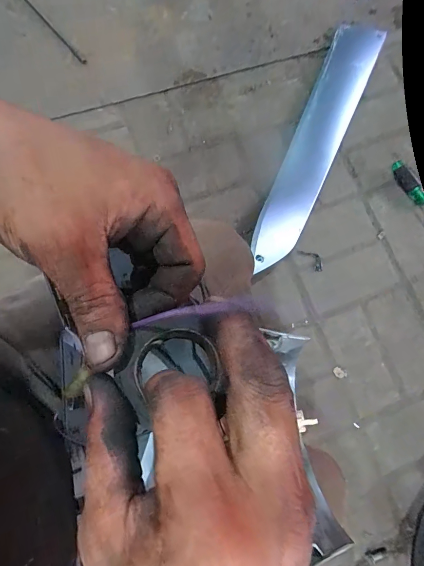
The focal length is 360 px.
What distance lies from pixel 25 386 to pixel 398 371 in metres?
0.657

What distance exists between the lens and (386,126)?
32.15 inches

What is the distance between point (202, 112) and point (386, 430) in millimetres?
767

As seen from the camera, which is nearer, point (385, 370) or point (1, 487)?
point (1, 487)

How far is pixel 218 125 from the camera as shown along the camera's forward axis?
2.667 feet

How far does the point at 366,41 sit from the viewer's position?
872mm

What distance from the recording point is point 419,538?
607 millimetres

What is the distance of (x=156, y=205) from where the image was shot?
5.94 inches

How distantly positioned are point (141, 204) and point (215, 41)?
0.905m

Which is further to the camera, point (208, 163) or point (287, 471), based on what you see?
point (208, 163)

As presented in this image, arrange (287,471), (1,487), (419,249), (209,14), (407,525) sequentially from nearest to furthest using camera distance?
1. (287,471)
2. (1,487)
3. (407,525)
4. (419,249)
5. (209,14)

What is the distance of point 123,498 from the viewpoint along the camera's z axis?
11.9 centimetres

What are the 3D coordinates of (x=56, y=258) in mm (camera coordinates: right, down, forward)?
(-59, -9, 136)

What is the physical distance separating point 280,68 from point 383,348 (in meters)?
0.676

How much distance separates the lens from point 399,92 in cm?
83.0

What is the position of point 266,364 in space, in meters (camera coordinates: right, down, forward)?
(0.018, 0.027, 0.120)

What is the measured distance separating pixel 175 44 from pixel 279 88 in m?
0.270

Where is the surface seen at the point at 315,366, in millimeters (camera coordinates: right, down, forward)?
(203, 164, 705)

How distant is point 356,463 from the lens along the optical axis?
0.654 metres

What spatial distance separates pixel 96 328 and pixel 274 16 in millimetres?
1018

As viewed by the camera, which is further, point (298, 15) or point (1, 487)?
point (298, 15)

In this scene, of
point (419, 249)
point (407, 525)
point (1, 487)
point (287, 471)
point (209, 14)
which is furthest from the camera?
point (209, 14)

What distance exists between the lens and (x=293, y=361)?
0.295 meters
